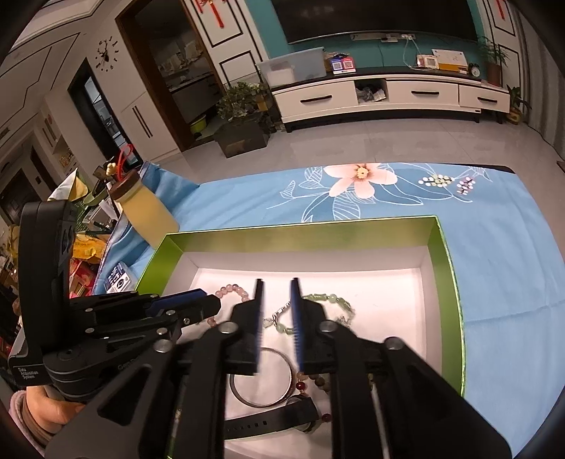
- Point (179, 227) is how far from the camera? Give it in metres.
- 0.372 m
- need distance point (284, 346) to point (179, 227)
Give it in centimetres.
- 29.2 cm
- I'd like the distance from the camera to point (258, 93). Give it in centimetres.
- 151.4 cm
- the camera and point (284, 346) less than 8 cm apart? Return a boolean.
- False
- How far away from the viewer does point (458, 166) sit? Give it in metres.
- 0.250 m
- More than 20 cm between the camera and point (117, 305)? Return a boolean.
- False
